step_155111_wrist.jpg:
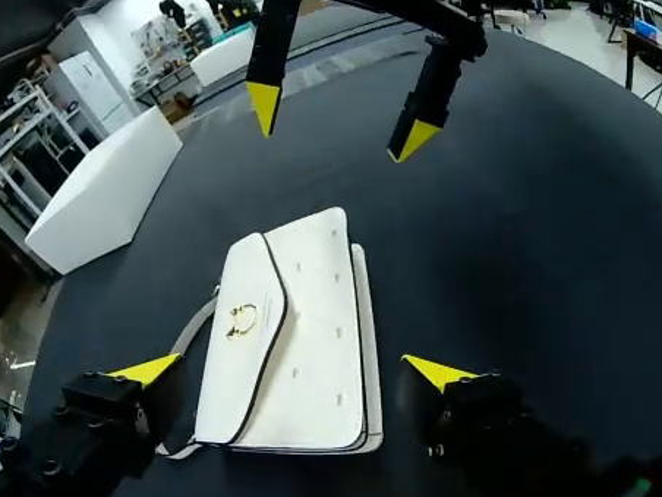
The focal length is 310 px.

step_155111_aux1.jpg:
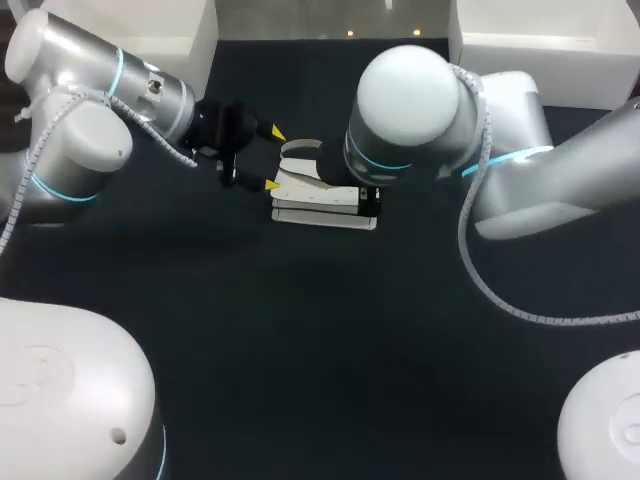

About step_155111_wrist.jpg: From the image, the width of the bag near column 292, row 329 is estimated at 13.6 centimeters.
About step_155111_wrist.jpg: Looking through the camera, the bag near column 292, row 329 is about 22.1 centimeters away.
